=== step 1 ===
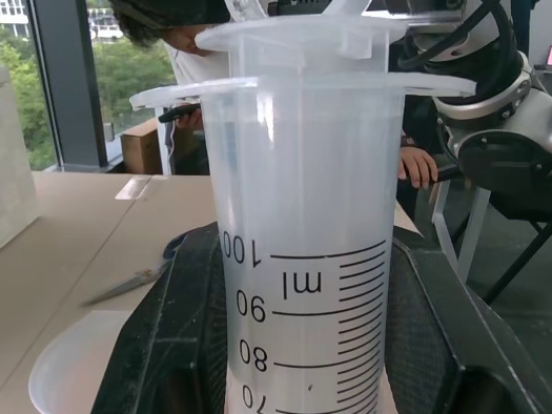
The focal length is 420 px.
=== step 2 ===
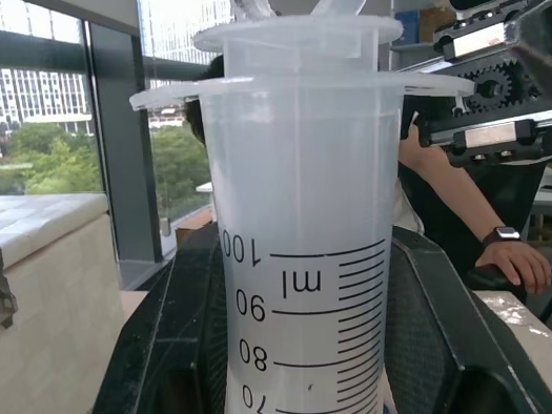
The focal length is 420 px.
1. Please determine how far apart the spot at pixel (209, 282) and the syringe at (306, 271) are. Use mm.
17
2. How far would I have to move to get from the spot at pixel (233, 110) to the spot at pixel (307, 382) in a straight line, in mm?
51
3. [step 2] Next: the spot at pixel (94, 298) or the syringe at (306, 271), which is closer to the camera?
syringe at (306, 271)
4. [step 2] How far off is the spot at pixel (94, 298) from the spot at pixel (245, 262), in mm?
315
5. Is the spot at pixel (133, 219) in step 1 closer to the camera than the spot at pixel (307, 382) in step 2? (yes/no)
no
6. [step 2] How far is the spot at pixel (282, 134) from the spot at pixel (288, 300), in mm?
28
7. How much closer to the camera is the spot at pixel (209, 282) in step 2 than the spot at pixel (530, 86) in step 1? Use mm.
235
